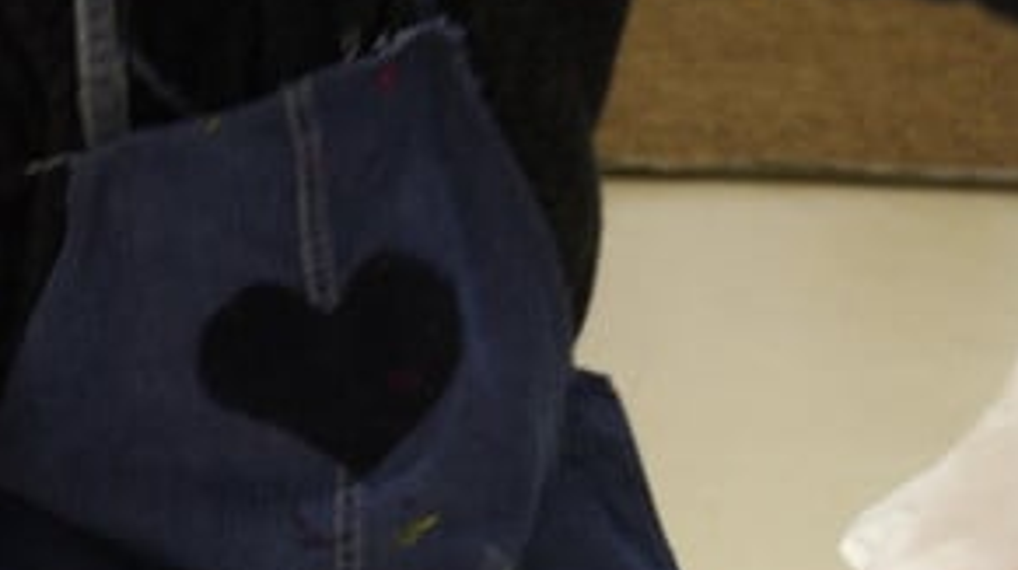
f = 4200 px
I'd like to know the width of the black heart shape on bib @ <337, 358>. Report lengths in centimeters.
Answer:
Roughly 10.0 cm
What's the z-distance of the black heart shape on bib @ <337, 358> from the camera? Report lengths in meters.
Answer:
Roughly 1.623 m
